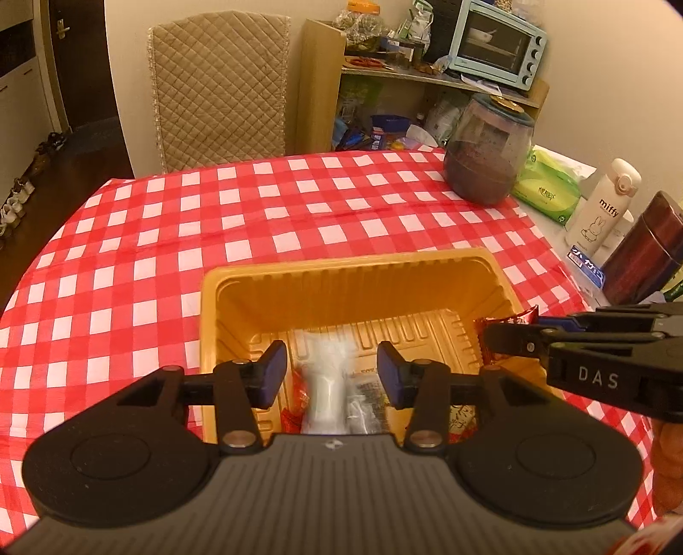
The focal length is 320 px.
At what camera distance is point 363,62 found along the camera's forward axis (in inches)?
30.33

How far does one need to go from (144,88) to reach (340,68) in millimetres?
740

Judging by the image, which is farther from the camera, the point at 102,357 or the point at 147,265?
the point at 147,265

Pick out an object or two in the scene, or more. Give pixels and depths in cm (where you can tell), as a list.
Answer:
- dark red snack packet [507,320]: 17.6 cm
- quilted chair [217,86]: 80.1 cm
- orange plastic tray [354,273]: 26.6 cm
- maroon flask [644,252]
- white Miffy bottle [602,209]: 36.0 cm
- silver-white snack bag [326,384]: 23.0 cm

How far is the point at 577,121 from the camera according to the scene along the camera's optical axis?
0.83 m

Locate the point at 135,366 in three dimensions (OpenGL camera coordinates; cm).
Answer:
(-17.9, -8.9, -24.0)

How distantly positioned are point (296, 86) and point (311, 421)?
1.19 m

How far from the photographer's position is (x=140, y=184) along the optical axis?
0.40 metres

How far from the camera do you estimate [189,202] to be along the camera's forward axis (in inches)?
15.31

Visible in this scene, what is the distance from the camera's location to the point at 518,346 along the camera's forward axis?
0.16m

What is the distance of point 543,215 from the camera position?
49.3 cm

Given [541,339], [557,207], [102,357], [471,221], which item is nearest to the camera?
[541,339]

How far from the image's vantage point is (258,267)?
0.25 m

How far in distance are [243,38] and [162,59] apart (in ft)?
0.80

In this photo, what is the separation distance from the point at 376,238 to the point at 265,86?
2.492ft

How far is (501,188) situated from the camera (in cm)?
42.8

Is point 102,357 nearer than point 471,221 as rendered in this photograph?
Yes

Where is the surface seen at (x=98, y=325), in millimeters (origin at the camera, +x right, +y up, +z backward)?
(-240, -58, -257)
